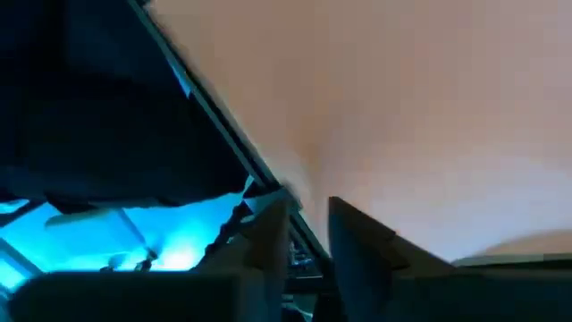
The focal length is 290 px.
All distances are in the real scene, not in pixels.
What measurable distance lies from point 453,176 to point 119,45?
0.261m

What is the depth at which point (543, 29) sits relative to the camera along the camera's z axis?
0.133 m

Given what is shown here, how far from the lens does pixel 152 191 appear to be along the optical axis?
1.018 ft

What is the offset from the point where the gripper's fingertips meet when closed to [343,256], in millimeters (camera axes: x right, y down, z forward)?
(7, 11, -19)

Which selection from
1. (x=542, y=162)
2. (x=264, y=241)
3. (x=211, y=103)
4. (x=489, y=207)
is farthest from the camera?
(x=211, y=103)

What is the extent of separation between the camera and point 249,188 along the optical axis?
0.273 metres

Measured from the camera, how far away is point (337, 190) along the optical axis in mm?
233

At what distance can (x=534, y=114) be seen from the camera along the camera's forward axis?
15.4cm

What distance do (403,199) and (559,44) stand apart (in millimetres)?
123

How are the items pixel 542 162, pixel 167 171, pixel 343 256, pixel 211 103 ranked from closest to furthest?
1. pixel 343 256
2. pixel 542 162
3. pixel 211 103
4. pixel 167 171

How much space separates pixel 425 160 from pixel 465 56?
0.223 ft

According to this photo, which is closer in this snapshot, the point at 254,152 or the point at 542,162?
the point at 542,162

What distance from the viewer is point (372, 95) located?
0.179m

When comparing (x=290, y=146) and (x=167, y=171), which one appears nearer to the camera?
(x=290, y=146)

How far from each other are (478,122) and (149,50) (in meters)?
0.227

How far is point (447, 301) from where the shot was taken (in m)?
0.044

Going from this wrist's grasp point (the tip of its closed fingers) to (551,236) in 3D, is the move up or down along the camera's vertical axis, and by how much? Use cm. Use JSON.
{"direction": "down", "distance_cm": 3.1}

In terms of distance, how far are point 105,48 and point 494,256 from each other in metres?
0.342

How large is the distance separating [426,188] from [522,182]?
5.4cm

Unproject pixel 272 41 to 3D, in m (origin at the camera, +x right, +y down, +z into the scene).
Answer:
(-0.009, -0.075, 0.181)

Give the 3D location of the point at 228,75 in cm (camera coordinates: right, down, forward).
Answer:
(-4.1, -6.2, 20.7)

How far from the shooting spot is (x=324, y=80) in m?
0.184

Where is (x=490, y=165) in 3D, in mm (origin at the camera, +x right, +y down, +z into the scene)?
(126, 2, 178)

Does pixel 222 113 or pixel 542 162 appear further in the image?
pixel 222 113

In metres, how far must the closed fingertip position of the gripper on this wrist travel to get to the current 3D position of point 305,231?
0.176

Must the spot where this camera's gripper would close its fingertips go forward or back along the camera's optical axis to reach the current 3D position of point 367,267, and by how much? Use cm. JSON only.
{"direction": "back", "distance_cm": 3.7}

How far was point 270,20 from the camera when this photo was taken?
17.4cm
